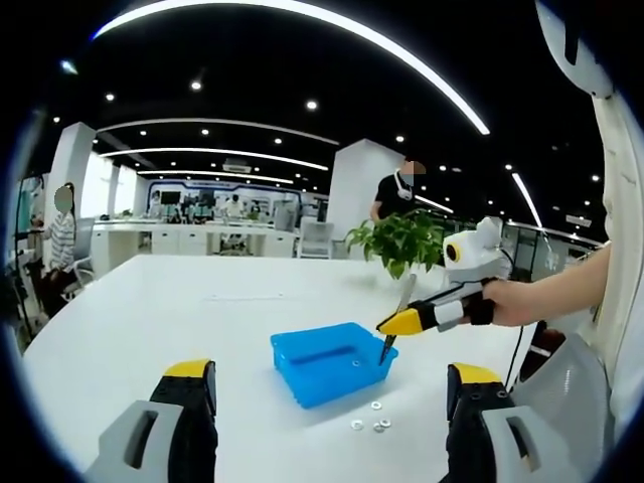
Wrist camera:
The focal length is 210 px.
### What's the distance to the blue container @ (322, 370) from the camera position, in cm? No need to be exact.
31 centimetres.

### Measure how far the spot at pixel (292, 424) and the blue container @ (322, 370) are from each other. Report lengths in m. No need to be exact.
0.12 metres.

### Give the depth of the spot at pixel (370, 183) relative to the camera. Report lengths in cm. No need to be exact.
329 centimetres.

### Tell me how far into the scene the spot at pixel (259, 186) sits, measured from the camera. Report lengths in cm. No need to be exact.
510 centimetres.

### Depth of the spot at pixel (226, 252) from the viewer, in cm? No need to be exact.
409 centimetres.

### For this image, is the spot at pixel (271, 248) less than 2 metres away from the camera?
No.

